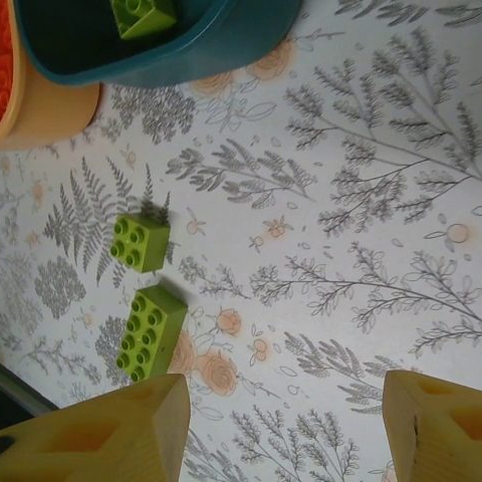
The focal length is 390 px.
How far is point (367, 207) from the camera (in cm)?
19.9
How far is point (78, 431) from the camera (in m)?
0.071
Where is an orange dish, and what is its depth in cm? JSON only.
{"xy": [27, 114], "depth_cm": 24.4}
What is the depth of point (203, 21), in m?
0.156
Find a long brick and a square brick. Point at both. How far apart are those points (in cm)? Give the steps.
Long brick: pixel (153, 329), depth: about 25.9 cm
Square brick: pixel (140, 242), depth: about 25.4 cm
Offset across the image: about 5.8 cm
Depth offset = 25.9 - 25.4 = 0.5 cm
Distance = sqrt(offset across the image^2 + depth offset^2) = sqrt(5.8^2 + 0.5^2) = 5.8 cm
